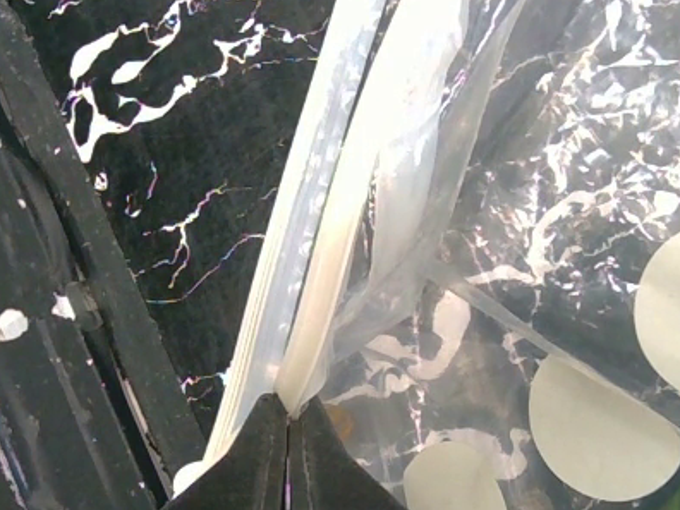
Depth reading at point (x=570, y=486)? about 22.8 cm
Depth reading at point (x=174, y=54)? about 27.2 cm
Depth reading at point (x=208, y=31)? about 26.7 cm
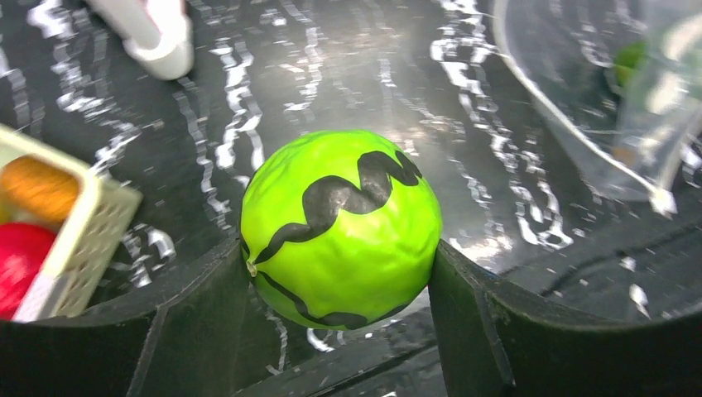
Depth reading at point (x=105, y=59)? about 30.6 cm
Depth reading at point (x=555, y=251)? about 31.8 cm
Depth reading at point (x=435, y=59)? about 32.6 cm
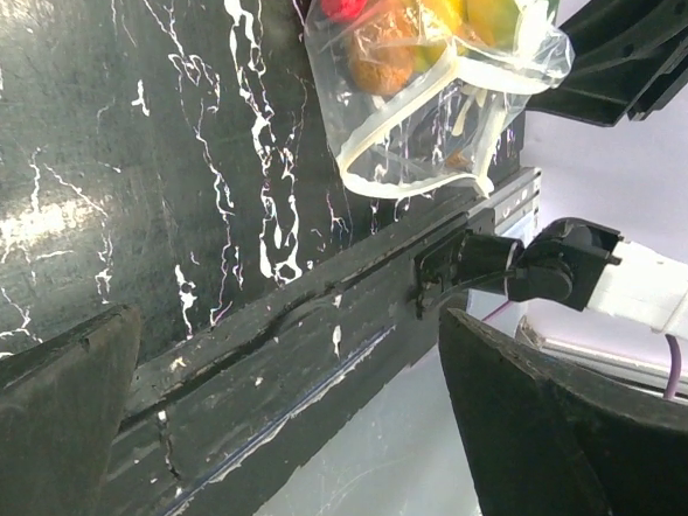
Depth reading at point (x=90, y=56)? about 20.8 cm
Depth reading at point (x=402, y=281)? about 49.4 cm
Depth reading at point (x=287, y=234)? about 33.8 cm
